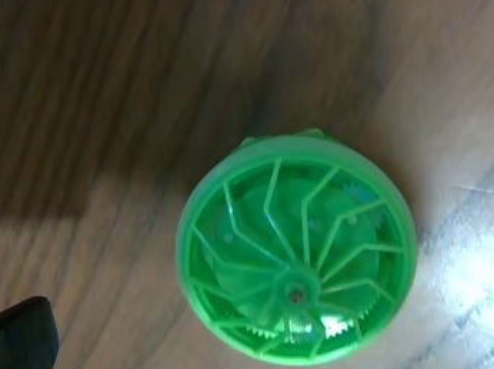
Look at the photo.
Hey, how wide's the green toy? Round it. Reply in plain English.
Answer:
About 2 inches across.
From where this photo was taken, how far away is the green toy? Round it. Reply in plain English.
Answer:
Roughly 4 inches from the viewpoint.
